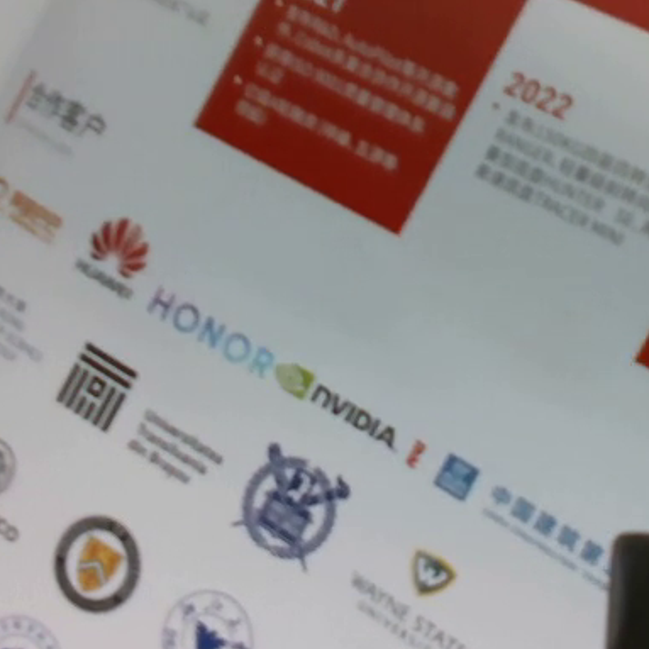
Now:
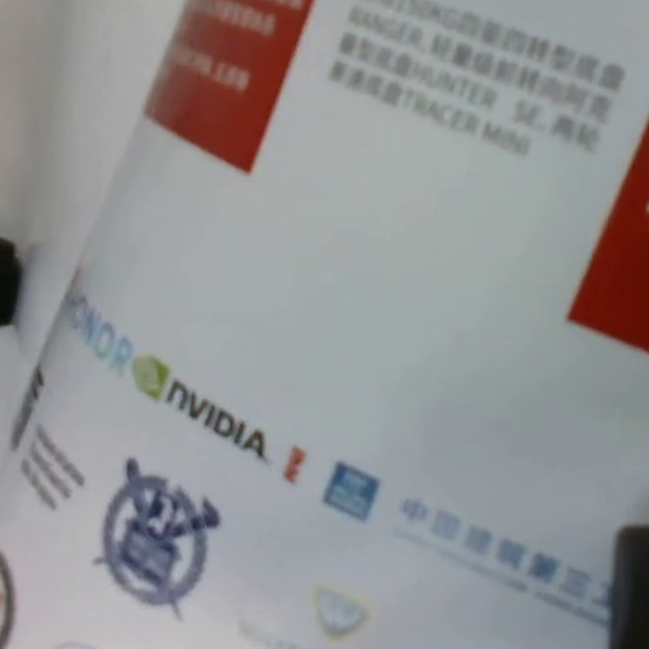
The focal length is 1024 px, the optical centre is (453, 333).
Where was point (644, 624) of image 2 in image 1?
on the gripper
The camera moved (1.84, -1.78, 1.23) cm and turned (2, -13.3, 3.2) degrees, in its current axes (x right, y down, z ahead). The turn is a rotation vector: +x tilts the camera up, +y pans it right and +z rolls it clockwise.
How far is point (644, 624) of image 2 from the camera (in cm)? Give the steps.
Same point in image 1: it moves with the camera, so can't triangulate
Depth by eye ≈ 9.3 cm
